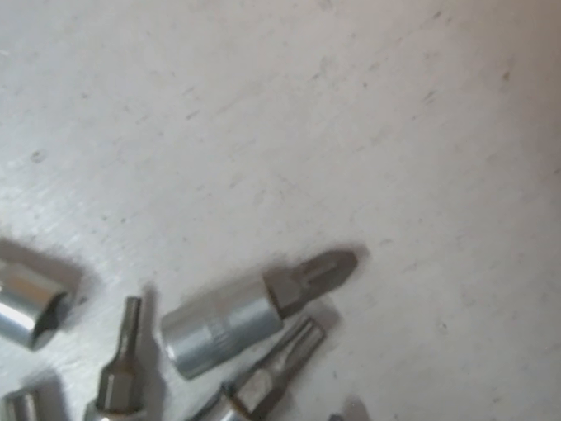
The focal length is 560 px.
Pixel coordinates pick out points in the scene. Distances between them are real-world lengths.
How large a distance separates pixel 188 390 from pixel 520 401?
0.058m

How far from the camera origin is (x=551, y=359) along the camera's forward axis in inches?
3.88

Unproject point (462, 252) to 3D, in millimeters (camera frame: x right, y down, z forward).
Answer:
(32, 7, 97)

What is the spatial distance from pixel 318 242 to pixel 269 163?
15 mm

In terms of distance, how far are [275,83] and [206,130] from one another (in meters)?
0.014

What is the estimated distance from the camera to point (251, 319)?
3.56 inches

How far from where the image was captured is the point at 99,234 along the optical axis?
0.308ft

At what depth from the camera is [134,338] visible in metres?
0.093

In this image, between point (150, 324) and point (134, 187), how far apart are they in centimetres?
2.2

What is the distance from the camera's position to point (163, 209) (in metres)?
0.094

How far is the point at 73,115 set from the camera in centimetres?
9.3

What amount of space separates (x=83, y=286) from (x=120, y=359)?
13mm

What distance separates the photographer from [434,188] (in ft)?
0.315

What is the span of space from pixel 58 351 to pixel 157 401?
0.019 meters

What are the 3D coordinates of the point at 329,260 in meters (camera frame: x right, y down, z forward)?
(0.008, 0.008, 0.092)

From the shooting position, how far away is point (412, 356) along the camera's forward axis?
0.097 m

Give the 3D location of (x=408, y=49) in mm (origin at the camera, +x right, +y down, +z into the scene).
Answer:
(22, -26, 94)

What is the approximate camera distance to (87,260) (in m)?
0.094
